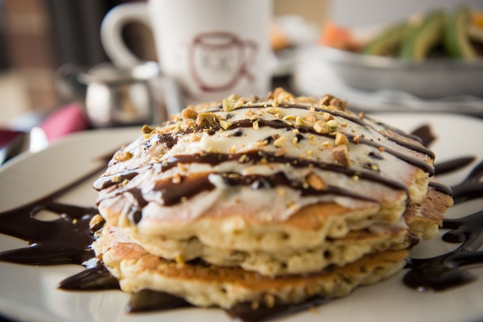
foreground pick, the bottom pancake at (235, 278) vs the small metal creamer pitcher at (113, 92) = The bottom pancake.
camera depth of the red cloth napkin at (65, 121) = 0.492 meters.
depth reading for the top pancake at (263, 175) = 0.284 meters.
